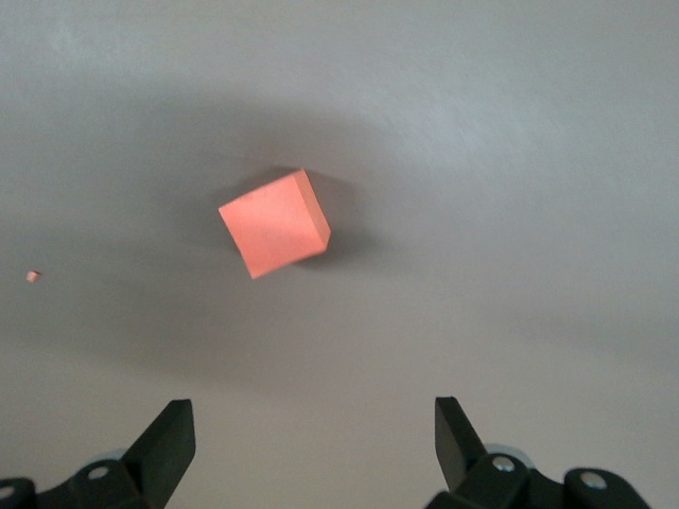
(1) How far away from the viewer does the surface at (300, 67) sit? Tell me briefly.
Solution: The z-distance from the camera to the surface at (300, 67) is 32.3 centimetres.
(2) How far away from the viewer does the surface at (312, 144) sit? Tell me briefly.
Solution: The z-distance from the camera to the surface at (312, 144) is 34.1 centimetres.
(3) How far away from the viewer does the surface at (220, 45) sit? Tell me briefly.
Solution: The z-distance from the camera to the surface at (220, 45) is 32.3 centimetres.
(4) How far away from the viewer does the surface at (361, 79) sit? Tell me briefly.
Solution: The z-distance from the camera to the surface at (361, 79) is 32.2 centimetres.
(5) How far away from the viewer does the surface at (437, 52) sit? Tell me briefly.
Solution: The z-distance from the camera to the surface at (437, 52) is 31.3 centimetres.
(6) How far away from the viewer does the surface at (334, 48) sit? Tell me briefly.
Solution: The z-distance from the camera to the surface at (334, 48) is 31.7 centimetres.
